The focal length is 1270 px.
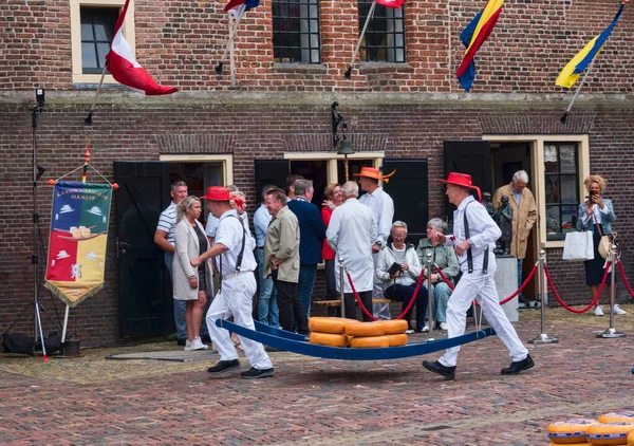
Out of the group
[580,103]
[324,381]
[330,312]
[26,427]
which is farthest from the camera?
[580,103]

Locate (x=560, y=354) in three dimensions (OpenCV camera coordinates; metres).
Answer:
(2.71, 1.47, 14.16)

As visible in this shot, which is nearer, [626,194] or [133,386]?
[133,386]

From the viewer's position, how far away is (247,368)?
1374 cm

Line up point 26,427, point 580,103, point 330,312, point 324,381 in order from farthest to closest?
point 580,103
point 330,312
point 324,381
point 26,427

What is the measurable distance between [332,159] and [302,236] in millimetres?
3001

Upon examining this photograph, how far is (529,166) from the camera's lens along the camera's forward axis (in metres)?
21.0

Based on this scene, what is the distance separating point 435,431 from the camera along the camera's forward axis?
9594 millimetres

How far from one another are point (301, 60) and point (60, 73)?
3.79 metres

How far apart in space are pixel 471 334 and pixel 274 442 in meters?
3.55

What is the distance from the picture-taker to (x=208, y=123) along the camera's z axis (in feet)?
59.8

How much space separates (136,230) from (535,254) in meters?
7.01

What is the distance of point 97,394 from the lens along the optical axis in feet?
40.3

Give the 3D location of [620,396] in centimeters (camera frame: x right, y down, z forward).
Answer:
(260, 149, 1088)

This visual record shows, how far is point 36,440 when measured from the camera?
9.85 meters

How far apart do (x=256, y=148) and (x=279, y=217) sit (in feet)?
11.2

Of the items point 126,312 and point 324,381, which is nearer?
point 324,381

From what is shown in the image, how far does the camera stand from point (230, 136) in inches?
723

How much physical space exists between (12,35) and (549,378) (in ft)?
29.1

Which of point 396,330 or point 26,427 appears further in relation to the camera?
point 396,330

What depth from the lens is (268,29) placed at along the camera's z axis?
18656mm

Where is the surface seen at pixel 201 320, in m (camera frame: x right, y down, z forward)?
(-1.52, 1.28, 16.69)

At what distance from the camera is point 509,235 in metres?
19.5
